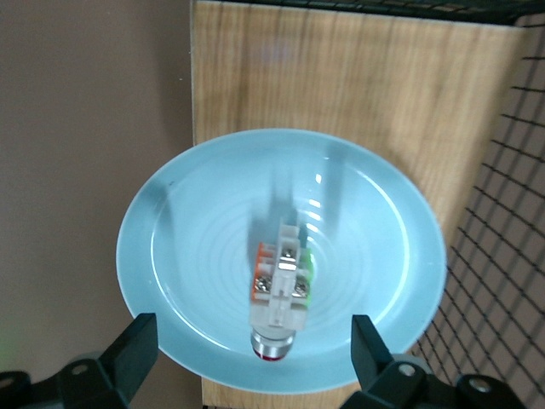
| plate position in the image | (186,230) |
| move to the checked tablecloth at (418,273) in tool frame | not visible |
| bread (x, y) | no bread in view |
